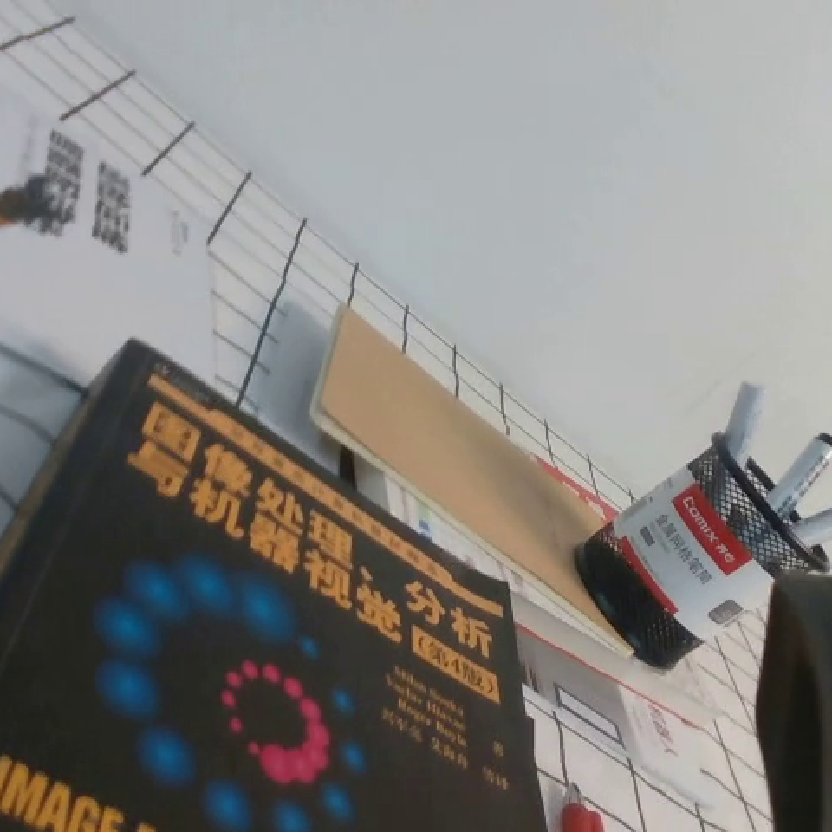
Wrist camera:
How wide is the red-and-white label at column 678, row 545 where the fingers would close on it in metres? Return JSON. -> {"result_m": 0.048}
Work out how long the red-and-white label at column 678, row 545 is. Report lengths in metres. Return JSON. -> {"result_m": 0.074}
I want to know how far the red-and-white label at column 678, row 545 is from the camera. Report lengths in metres. Return JSON. -> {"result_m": 0.525}
